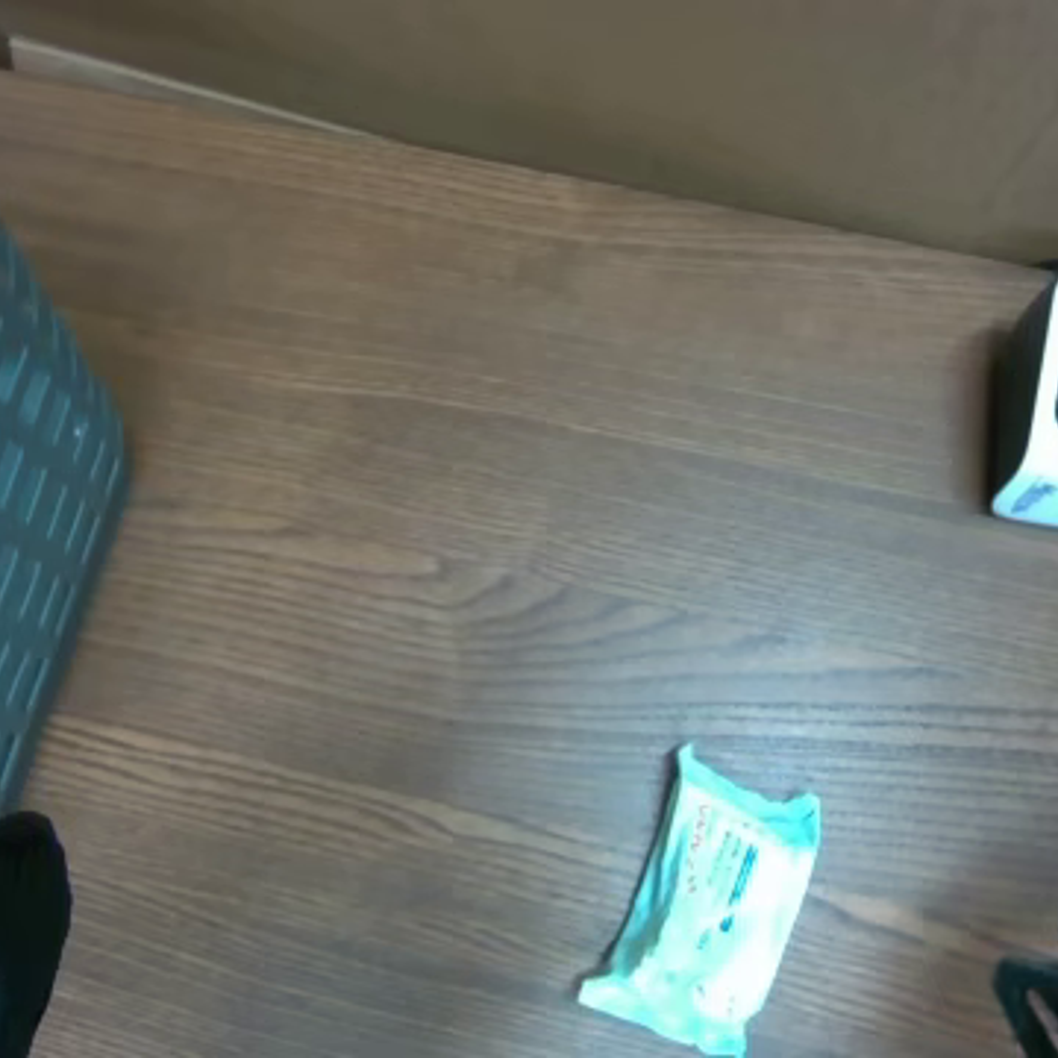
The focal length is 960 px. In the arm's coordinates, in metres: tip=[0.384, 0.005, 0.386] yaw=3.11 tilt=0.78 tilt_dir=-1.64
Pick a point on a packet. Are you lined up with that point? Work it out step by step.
Packet: at (686, 974)
Going straight down, the gripper lands at: (514, 853)
Error right in the image ~ 0.078 m
Error up in the image ~ -0.052 m
Image right, in the arm's axes = (cos(yaw), sin(yaw)) = (cos(3.11), sin(3.11)) = (-1.000, 0.032)
Image up, in the arm's axes = (-sin(yaw), cos(yaw)) = (-0.032, -1.000)
Move = error right * image right + error up * image up = 0.078 * (-1.000, 0.032) + (-0.052) * (-0.032, -1.000) = (-0.076, 0.054) m
Goal = tip + move = (0.384, 0.005) + (-0.076, 0.054) = (0.308, 0.059) m
Length of the move = sqrt((-0.076)**2 + 0.054**2) = 0.093 m
Lined up (within 0.02 m)? 0.093 >= 0.02, so no
